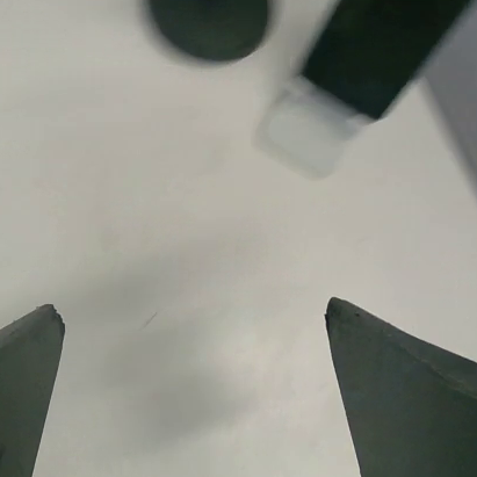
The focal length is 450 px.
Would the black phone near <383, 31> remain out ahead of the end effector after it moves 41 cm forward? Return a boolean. False
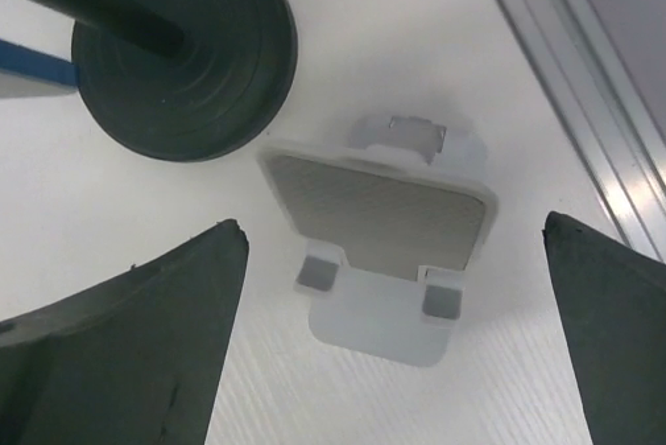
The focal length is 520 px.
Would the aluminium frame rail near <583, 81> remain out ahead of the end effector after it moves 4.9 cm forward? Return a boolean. True
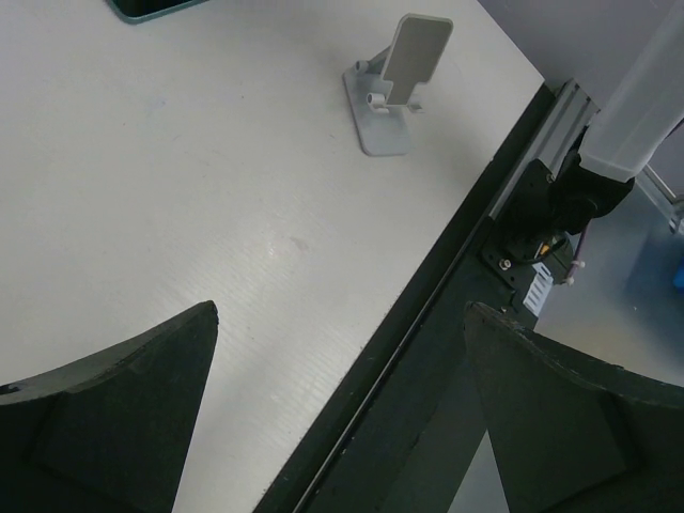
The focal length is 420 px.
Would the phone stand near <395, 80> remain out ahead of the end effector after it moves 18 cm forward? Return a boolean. True
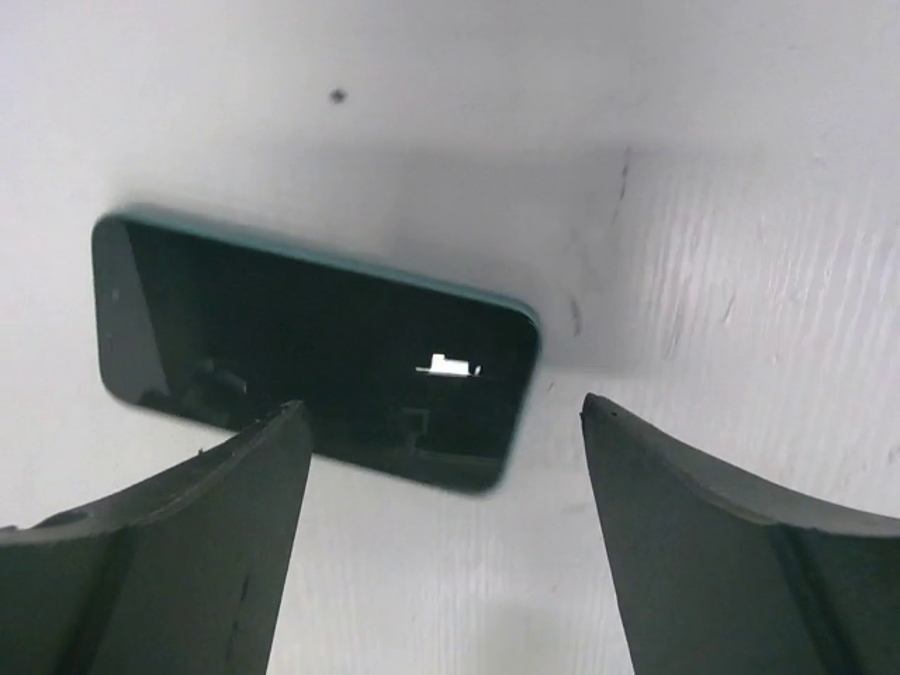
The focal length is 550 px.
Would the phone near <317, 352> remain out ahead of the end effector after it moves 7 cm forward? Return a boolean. False
